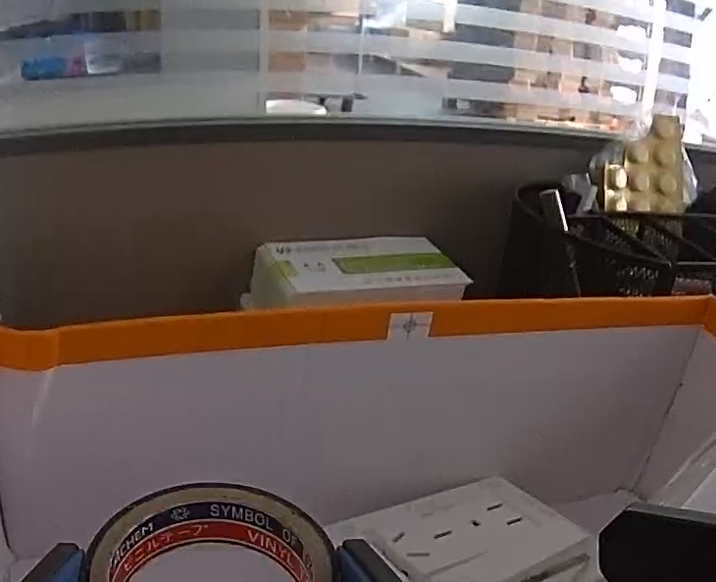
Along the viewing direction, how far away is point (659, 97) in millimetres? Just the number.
424
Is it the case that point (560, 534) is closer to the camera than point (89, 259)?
Yep
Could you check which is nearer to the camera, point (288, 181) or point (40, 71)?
point (40, 71)
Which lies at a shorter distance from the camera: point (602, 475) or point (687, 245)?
point (602, 475)
